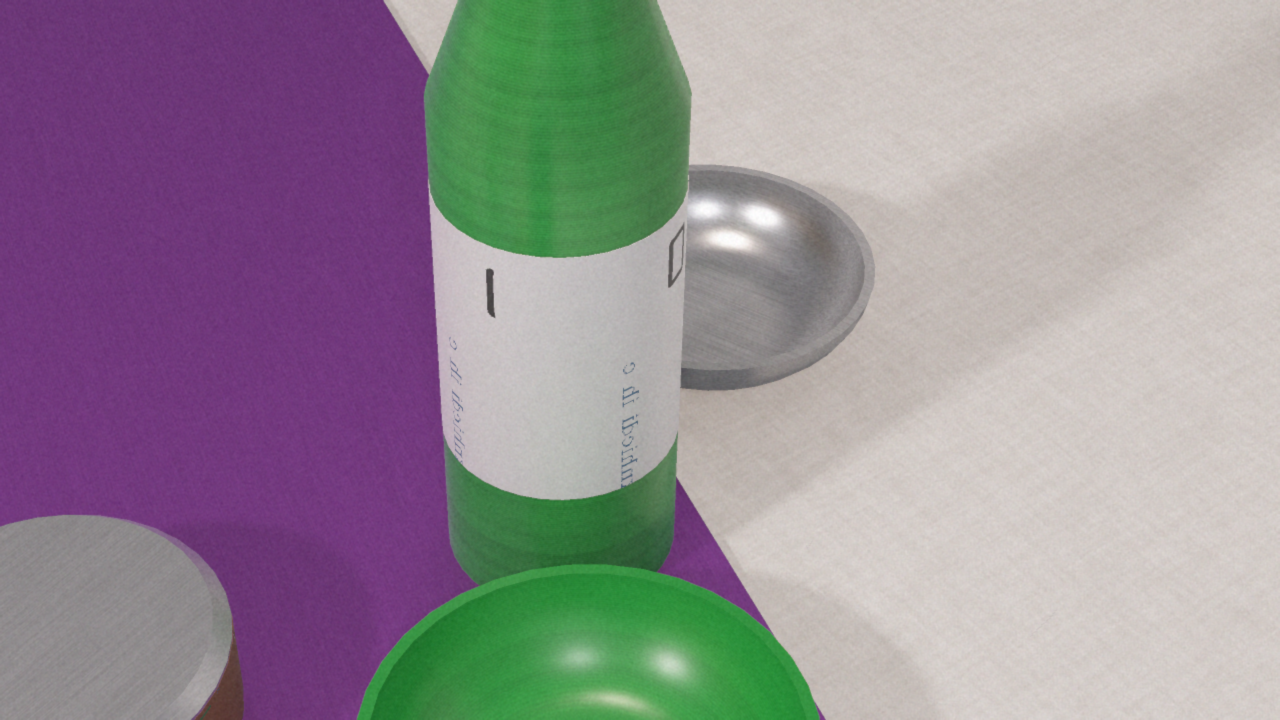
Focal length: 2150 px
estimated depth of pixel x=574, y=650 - 52 centimeters
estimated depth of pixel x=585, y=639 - 52 centimeters
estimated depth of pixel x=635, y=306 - 49 centimeters
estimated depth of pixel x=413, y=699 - 50 centimeters
